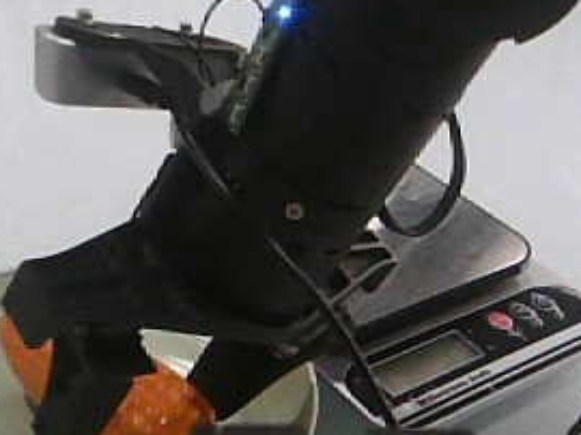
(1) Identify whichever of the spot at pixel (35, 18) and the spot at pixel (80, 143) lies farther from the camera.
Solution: the spot at pixel (35, 18)
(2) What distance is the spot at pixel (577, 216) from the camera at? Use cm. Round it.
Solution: approximately 63 cm
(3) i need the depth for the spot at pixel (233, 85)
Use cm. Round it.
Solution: approximately 33 cm
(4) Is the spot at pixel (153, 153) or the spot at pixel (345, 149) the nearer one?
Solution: the spot at pixel (345, 149)
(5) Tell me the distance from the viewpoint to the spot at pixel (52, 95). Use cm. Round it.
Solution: approximately 36 cm
